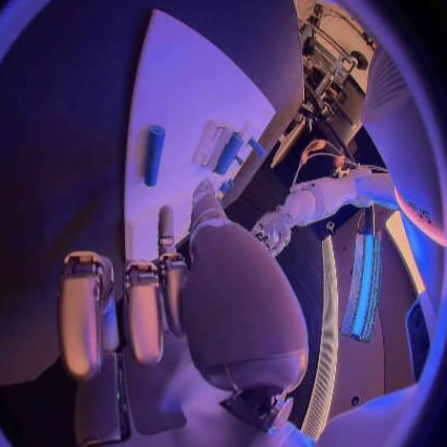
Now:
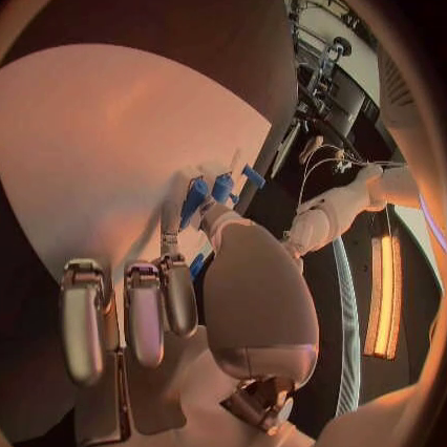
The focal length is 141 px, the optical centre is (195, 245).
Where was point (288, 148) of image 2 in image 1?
[289, 143]
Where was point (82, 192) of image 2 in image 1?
[165, 101]
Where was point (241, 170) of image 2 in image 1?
[248, 140]
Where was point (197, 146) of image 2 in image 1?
[223, 107]
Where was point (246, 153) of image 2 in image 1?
[253, 126]
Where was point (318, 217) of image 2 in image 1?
[307, 197]
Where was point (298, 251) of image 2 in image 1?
[287, 222]
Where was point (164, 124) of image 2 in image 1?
[211, 85]
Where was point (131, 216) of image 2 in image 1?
[179, 135]
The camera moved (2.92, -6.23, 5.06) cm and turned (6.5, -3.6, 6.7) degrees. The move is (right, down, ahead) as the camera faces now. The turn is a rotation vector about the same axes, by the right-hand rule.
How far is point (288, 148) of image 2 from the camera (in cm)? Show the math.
Same point in image 1: (289, 143)
Lens distortion: too large to triangulate
Depth ≈ 125.7 cm
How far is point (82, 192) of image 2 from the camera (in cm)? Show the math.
Same point in image 1: (165, 101)
Lens distortion: too large to triangulate
Depth ≈ 5.8 cm
